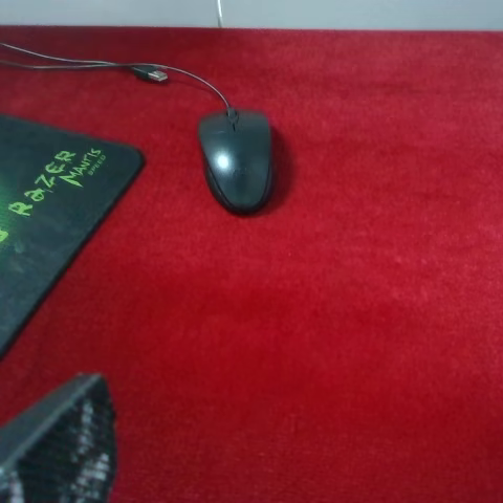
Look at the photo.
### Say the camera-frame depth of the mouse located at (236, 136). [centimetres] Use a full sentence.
In this image, the depth of the mouse located at (236, 136) is roughly 48.5 centimetres.

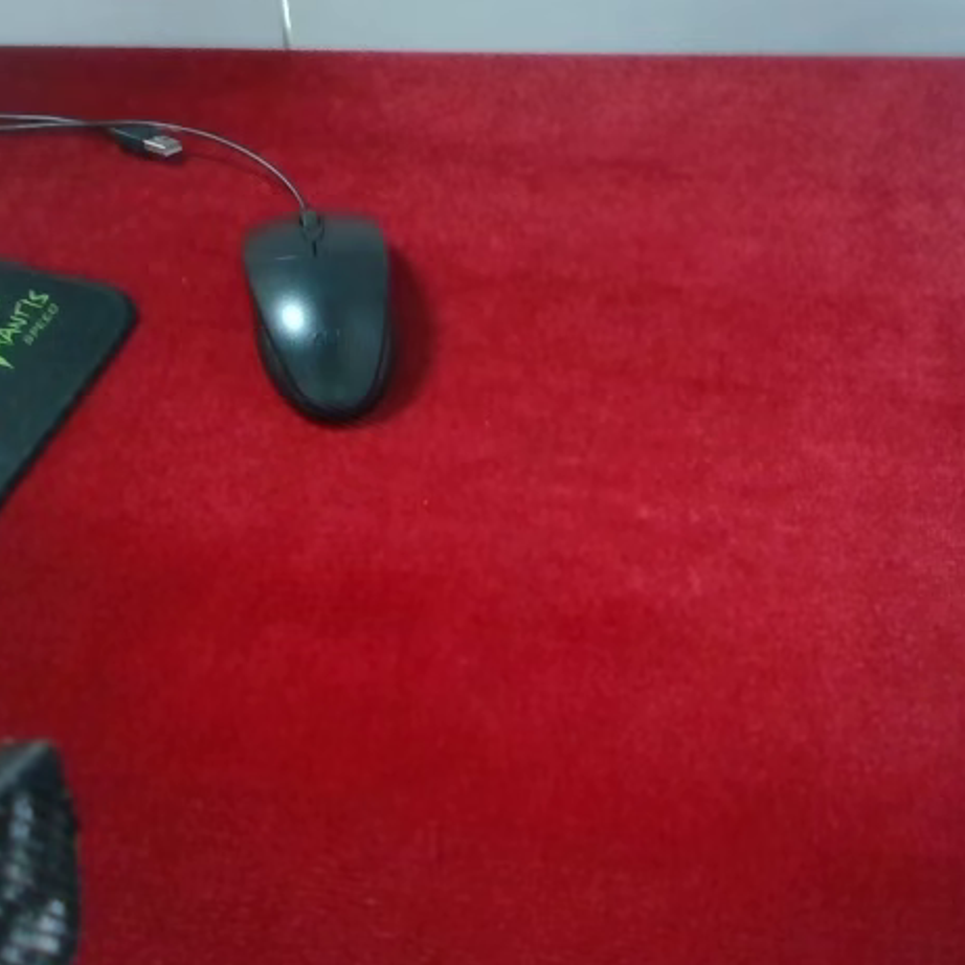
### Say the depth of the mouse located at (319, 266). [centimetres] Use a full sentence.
In this image, the depth of the mouse located at (319, 266) is roughly 48.5 centimetres.

